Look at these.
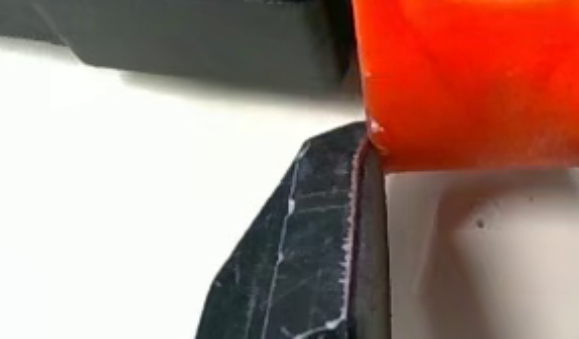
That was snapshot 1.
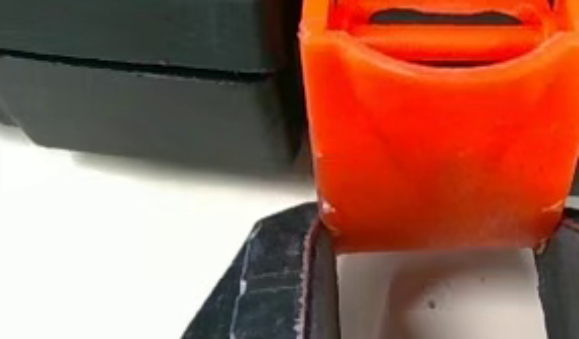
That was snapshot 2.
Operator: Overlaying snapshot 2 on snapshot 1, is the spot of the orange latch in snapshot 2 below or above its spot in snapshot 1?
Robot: below
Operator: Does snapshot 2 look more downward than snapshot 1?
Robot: no
